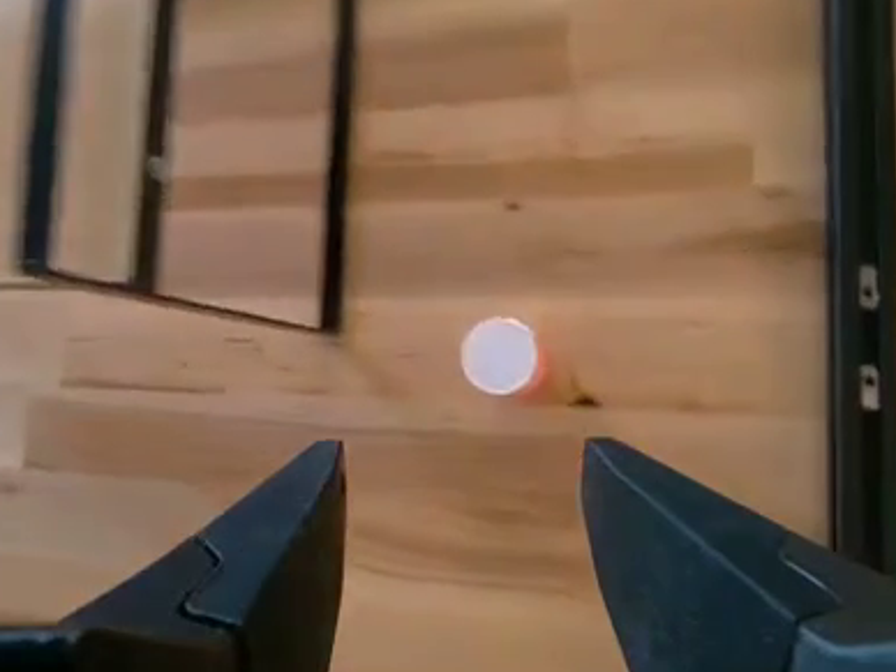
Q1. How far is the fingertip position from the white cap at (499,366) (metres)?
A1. 0.152 metres

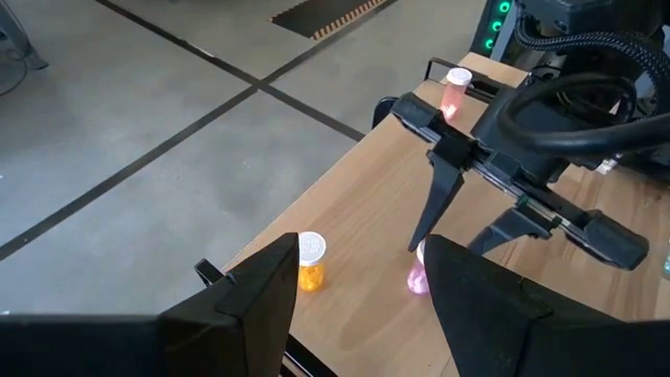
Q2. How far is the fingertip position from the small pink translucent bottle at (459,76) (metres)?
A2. 0.360 metres

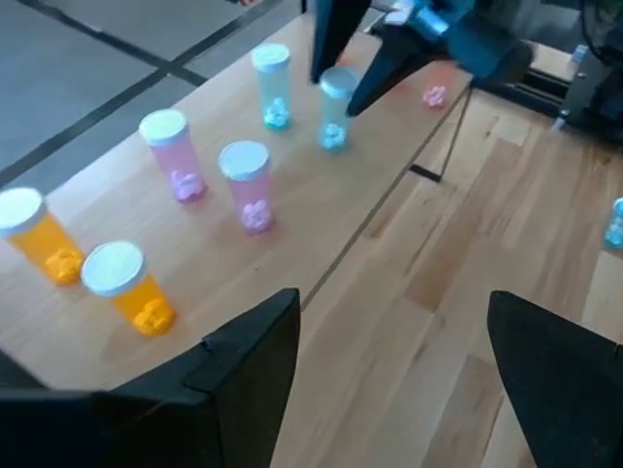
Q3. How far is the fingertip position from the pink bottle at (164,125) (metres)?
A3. 0.211 metres

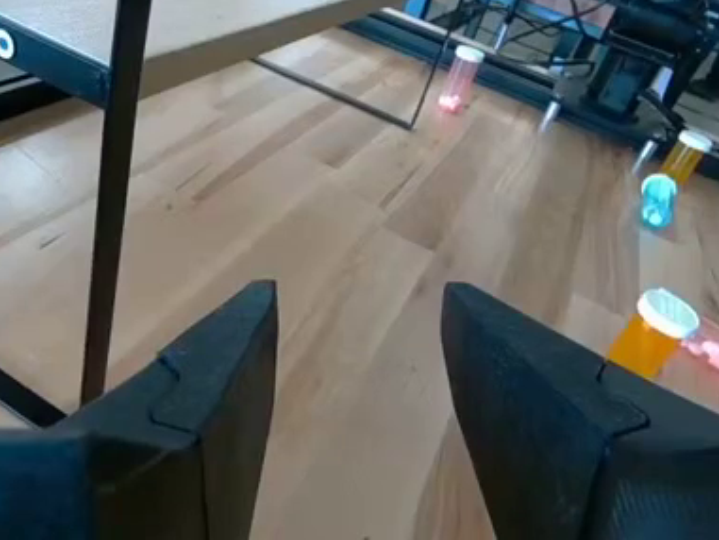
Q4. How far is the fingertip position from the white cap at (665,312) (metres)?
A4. 0.234 metres

